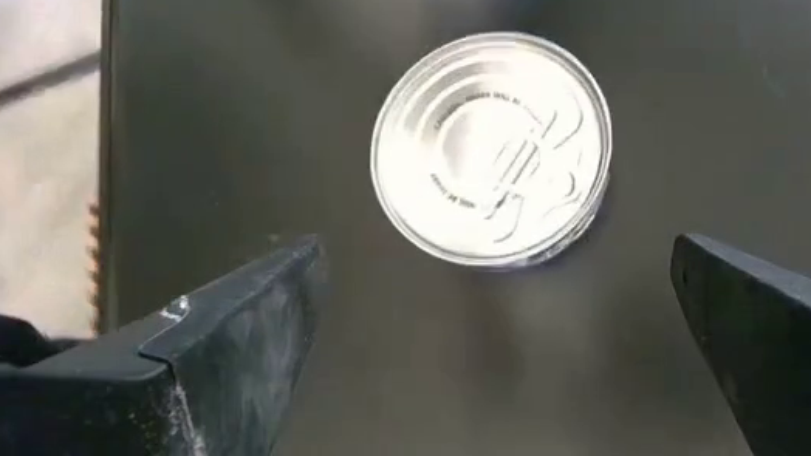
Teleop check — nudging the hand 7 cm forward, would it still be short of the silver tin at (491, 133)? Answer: Yes.
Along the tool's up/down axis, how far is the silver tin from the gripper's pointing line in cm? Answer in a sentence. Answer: The up/down offset of the silver tin from the tool axis, in the end effector's frame, is 0.3 cm up.
